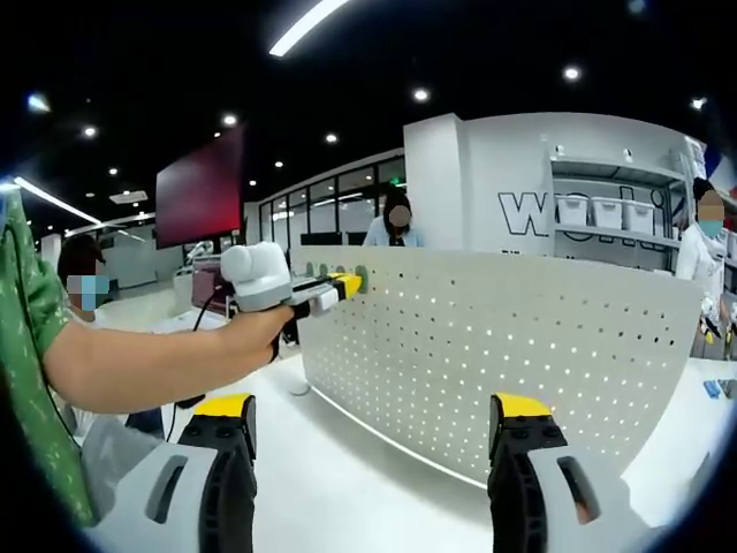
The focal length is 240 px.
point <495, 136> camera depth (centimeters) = 211
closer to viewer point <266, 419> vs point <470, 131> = point <266, 419>
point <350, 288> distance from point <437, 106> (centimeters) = 319
